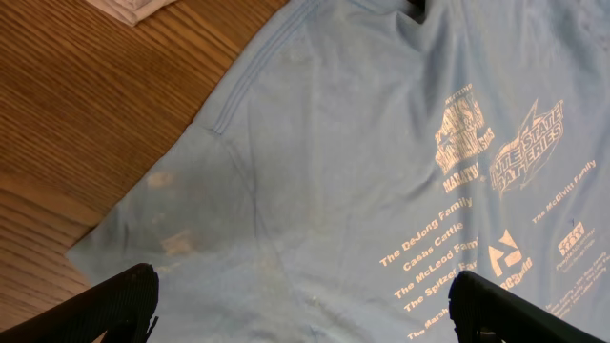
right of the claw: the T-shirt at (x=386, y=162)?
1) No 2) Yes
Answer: 2
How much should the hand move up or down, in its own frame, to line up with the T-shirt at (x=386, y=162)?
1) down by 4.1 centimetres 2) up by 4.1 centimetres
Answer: 1
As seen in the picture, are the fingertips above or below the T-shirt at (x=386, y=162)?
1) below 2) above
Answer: 1
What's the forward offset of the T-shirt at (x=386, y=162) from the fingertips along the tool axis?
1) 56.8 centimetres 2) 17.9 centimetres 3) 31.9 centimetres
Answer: 2
